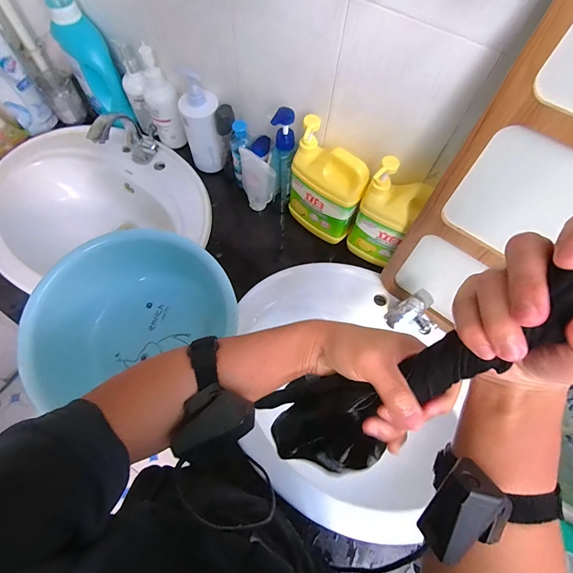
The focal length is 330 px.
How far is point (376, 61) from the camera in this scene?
1.557 feet

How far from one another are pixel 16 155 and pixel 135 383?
822 mm

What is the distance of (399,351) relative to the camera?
10.37 inches

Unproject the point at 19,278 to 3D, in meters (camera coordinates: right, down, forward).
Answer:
(-0.566, -0.017, 0.691)

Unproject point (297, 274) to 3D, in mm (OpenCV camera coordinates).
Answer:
(23, -24, 663)

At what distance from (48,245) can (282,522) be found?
0.775 m

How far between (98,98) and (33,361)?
62.0 cm

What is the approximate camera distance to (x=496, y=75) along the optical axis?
15.68 inches

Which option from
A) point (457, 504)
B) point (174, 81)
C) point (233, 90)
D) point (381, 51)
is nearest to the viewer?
point (457, 504)

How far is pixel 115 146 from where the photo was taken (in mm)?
813

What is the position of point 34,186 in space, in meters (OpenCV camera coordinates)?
(-0.589, -0.232, 0.763)

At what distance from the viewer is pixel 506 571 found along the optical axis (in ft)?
0.773

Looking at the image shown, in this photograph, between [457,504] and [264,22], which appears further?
[264,22]

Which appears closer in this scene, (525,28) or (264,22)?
(525,28)

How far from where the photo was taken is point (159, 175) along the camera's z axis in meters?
0.806

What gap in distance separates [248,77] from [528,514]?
2.351 ft

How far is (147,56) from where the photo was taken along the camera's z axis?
2.191 ft

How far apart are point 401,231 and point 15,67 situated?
90.4 cm

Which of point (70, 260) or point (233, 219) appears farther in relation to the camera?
point (233, 219)

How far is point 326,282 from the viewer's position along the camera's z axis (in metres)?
0.675

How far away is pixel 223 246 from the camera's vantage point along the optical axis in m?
0.731

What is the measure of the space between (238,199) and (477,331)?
0.694 m

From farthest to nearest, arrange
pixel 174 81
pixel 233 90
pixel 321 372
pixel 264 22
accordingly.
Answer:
1. pixel 174 81
2. pixel 233 90
3. pixel 264 22
4. pixel 321 372
